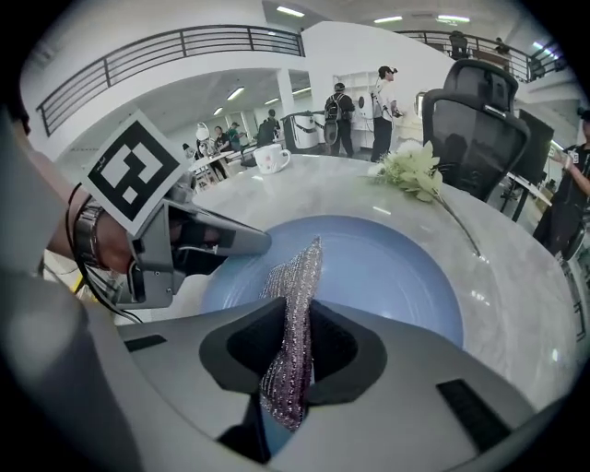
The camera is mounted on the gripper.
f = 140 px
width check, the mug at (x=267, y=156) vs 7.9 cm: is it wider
yes
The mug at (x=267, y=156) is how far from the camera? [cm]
Its depth is about 43.9 cm.
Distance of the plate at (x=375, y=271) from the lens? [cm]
About 14.9 cm from the camera.
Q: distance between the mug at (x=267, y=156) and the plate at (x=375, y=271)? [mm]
Straight line: 463 mm.
